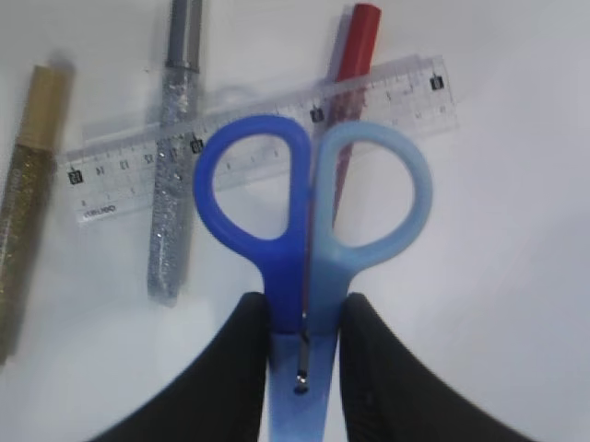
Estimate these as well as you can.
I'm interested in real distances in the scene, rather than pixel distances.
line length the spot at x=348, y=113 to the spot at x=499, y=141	69 millimetres.
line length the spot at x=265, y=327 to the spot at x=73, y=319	133 millimetres.
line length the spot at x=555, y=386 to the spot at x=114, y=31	252 millimetres.
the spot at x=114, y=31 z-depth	191 millimetres.
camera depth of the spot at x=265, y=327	106 millimetres.
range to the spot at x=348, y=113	189 millimetres.
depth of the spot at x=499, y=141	200 millimetres.
